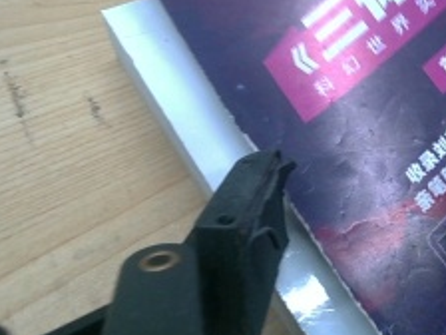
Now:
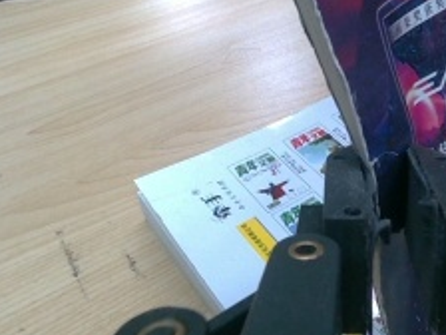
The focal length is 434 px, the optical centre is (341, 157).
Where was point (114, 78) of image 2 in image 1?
out of view
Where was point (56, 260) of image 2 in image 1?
out of view
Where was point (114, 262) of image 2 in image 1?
[72, 104]
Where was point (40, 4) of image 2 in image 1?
out of view
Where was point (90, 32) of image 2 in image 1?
out of view
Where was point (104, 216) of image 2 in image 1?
[64, 48]
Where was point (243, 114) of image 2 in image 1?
out of view
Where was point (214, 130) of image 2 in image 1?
out of view
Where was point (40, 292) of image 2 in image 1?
out of view
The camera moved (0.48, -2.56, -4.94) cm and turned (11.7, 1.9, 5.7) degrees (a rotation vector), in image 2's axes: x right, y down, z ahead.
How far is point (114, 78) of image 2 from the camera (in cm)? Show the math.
Same point in image 1: out of view, so can't triangulate
Depth by eye ≈ 28.7 cm
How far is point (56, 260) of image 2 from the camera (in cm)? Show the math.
Same point in image 1: out of view, so can't triangulate
Depth by eye ≈ 19.1 cm
